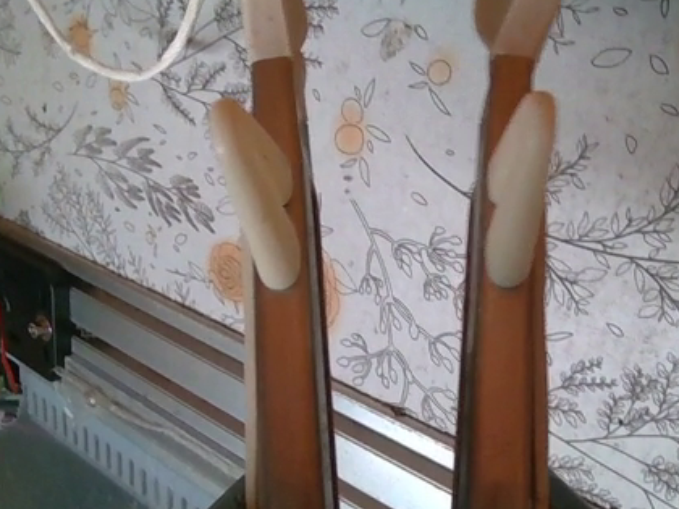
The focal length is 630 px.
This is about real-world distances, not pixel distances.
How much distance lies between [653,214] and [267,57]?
12.4 centimetres

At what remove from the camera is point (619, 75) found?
16.8 centimetres

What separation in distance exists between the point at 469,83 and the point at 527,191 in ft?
0.432

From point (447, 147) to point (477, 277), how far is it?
0.134 m

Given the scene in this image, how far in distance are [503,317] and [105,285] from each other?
30.1cm

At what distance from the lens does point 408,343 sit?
228 mm

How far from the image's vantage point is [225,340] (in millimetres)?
287

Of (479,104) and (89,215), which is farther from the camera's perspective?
(89,215)

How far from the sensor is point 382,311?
0.764 feet

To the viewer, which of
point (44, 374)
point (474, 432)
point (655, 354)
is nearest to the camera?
point (474, 432)

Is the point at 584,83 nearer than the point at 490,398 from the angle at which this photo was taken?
No

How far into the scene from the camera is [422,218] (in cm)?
21.5

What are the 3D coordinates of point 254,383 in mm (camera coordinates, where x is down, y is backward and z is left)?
(16, -77, 10)

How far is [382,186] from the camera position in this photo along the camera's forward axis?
8.79 inches

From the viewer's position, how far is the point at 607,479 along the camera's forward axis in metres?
0.189

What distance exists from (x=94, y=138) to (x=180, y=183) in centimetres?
6.7

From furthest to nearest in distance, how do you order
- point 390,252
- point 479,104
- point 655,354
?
point 390,252 > point 479,104 > point 655,354

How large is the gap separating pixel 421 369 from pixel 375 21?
12.1 cm

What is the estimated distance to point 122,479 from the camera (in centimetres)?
36.1

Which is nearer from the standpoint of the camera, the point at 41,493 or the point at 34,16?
the point at 34,16

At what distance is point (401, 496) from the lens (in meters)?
0.239

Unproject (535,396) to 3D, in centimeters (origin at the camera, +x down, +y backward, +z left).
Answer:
(1.7, -7.2, -2.3)

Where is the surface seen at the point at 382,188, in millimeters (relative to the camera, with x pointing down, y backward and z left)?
(-23, -223, -15)
